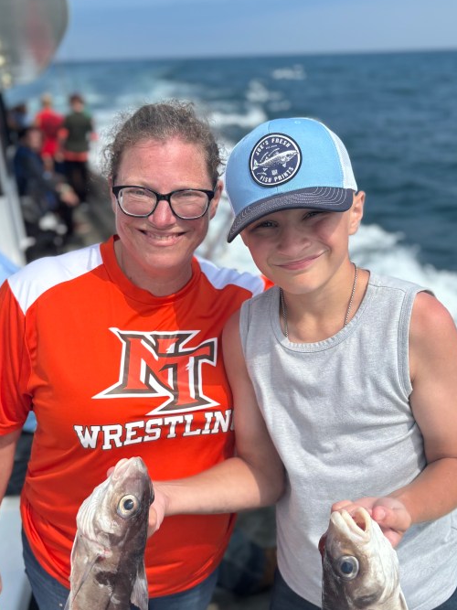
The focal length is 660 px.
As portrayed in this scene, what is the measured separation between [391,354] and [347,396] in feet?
0.55

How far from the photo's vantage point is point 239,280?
2.28 meters

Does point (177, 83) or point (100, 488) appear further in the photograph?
point (177, 83)

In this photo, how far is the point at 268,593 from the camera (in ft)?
11.4

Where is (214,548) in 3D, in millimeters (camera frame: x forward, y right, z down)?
(2256, -50, 852)

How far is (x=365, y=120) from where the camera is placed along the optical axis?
3548 centimetres

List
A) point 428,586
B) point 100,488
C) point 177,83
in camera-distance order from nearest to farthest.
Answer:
point 100,488, point 428,586, point 177,83

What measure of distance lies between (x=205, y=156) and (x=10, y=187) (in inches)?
322

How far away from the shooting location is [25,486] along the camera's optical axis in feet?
7.34

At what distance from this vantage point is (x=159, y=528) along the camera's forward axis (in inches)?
82.1

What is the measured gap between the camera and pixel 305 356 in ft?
6.04

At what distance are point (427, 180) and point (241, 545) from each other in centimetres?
1987

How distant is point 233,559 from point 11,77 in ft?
33.1

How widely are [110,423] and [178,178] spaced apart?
743 millimetres

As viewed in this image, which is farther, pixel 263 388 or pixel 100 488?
pixel 263 388

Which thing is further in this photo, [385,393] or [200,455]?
[200,455]

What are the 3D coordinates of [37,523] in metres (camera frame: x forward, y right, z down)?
(2.18, -0.64, 0.74)

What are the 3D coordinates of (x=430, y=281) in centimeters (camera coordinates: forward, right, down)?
(1213, 370, -43)

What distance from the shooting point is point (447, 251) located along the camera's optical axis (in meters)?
14.8

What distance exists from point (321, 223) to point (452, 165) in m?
23.5

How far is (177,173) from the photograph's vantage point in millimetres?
1871

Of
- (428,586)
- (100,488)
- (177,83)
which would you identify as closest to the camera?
(100,488)

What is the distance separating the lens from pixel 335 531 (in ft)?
4.78
